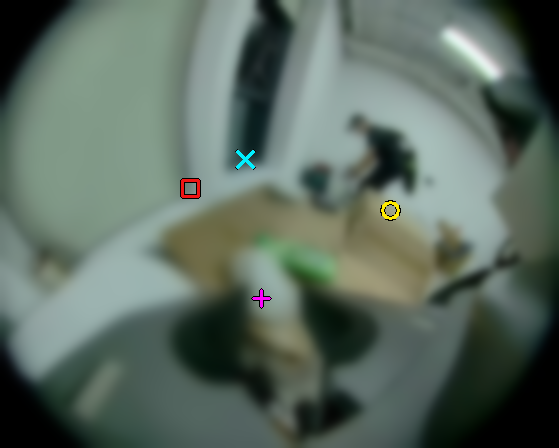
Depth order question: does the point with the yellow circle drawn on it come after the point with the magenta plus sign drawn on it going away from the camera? yes
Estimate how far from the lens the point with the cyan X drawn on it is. 47.5 in
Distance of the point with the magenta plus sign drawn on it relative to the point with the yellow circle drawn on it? 30.8 in
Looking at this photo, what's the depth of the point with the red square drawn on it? 25.3 in
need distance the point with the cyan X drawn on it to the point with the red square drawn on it 28.7 in
